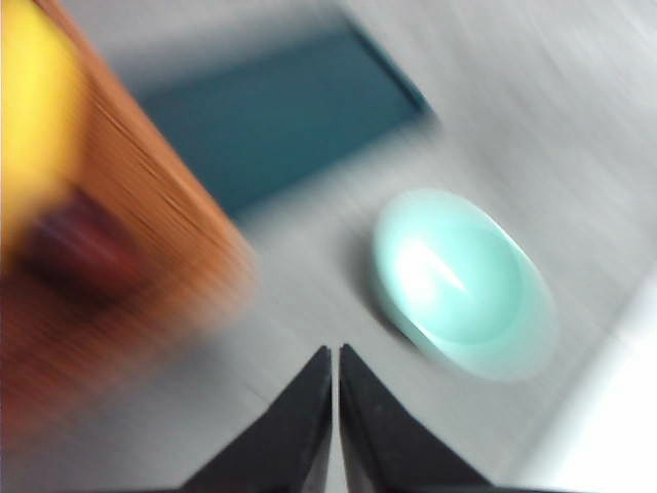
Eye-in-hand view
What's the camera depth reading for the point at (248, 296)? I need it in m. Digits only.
0.356
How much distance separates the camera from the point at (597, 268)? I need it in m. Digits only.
0.464
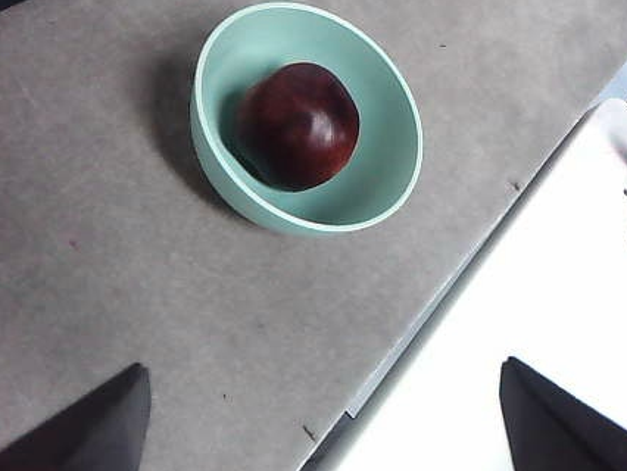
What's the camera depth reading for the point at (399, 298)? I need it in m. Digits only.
0.373
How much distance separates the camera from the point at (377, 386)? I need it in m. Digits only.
0.356
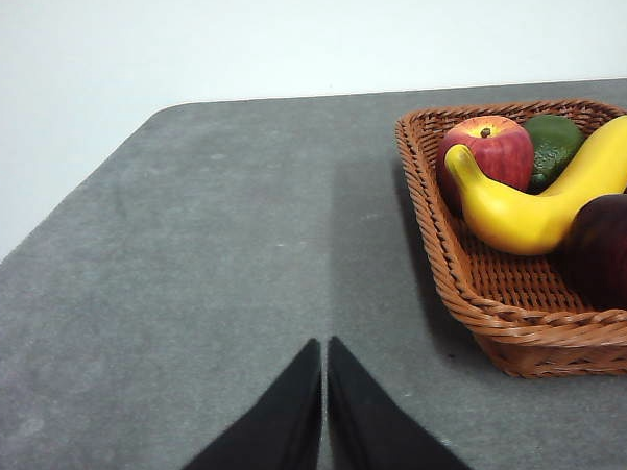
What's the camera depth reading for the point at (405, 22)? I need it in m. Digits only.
0.649
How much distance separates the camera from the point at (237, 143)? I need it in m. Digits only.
0.572
